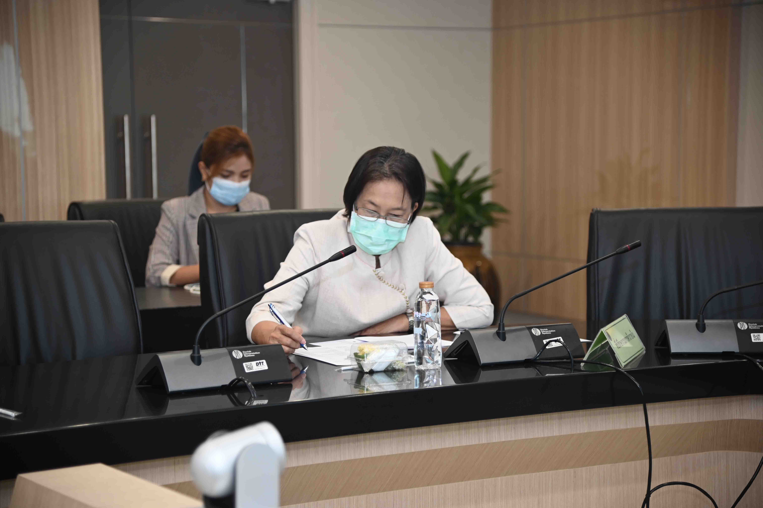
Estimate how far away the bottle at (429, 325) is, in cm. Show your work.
Endpoints: (426, 281), (428, 369)
Real size ≈ 18.0 cm
Size in pixels = √((428 - 426)² + (369 - 281)²) = 88 px
Focal length ≈ 1800 px
Distance from the camera = focal length × real size / size in pixels = 1800 × 18.0 / 88 = 368.2 cm
